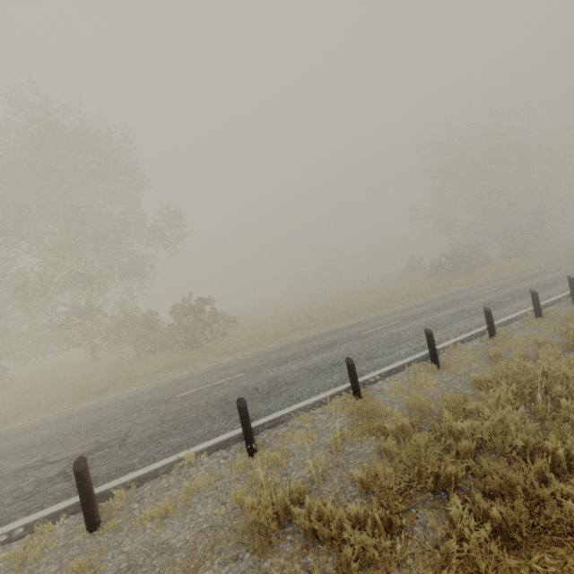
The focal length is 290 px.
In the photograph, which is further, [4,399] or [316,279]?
[316,279]

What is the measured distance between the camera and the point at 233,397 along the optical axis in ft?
26.0

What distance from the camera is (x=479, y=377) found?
239 inches

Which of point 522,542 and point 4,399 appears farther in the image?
point 4,399

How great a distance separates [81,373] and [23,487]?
13839 mm

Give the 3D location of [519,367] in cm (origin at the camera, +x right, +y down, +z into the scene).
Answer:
(417, 144, 514)

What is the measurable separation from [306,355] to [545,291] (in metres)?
11.4

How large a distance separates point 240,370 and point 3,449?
6.66 m

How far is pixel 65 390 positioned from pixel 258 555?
1474cm

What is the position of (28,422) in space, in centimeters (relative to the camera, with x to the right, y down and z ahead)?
(-909, 478, 1009)

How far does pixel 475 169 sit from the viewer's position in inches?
1334

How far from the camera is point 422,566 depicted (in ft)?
9.69

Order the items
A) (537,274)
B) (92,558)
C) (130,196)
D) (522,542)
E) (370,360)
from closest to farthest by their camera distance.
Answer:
(522,542), (92,558), (370,360), (537,274), (130,196)

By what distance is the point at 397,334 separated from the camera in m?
10.8

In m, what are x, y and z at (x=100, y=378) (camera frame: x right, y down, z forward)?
(-9.89, 4.81, 15.18)

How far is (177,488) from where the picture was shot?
16.0 feet

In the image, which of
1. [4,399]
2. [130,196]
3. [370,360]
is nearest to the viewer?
[370,360]

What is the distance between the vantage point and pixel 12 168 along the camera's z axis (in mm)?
16266

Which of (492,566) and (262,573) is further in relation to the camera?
(262,573)

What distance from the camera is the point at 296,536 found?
11.4 ft

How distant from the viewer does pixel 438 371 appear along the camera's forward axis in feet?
24.0
